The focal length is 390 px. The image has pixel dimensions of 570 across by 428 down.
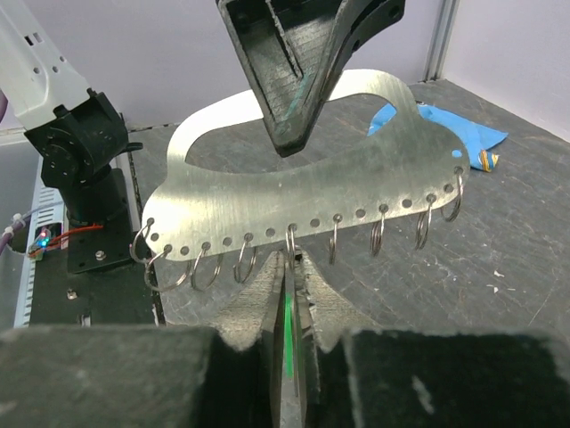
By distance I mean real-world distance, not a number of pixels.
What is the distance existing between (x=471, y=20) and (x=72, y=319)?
2.975ft

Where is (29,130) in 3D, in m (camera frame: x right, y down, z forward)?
(-0.253, -0.083, 0.385)

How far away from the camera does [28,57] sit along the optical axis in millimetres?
355

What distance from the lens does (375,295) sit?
0.399 metres

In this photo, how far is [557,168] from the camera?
588 mm

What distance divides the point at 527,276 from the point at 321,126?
16.18 inches

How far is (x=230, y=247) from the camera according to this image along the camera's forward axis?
165mm

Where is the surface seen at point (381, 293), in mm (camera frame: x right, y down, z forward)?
(101, 83, 400)

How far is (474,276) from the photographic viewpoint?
1.368 ft

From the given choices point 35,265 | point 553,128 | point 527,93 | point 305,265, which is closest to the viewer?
point 305,265

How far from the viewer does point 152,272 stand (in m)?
0.424

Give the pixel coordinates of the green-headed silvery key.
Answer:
[286, 325]

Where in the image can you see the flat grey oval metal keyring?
(310, 192)

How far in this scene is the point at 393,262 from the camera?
0.435 metres

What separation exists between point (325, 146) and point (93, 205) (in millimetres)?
359

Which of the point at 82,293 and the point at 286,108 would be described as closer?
the point at 286,108

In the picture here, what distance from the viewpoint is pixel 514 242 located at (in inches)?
18.12

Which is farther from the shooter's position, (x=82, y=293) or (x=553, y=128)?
(x=553, y=128)

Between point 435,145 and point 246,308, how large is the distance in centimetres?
11.9
